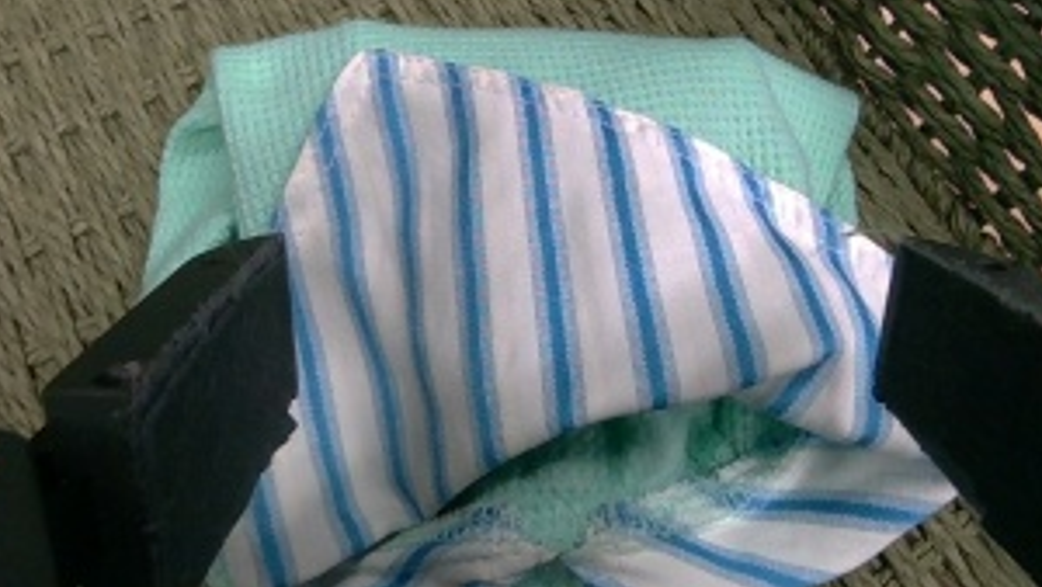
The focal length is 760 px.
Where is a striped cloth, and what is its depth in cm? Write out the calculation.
Location: (560, 276)
Opposite edges: (588, 102), (588, 585)
Apparent size = 585 - 102 = 483 px
Physical size ≈ 8.8 cm
Depth = focal length × physical size / apparent size = 760 × 8.8 / 483 = 13.8 cm
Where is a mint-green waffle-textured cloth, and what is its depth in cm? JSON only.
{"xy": [724, 92], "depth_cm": 15.7}
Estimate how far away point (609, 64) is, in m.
0.158
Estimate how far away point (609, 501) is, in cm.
14.2
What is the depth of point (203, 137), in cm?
16.3
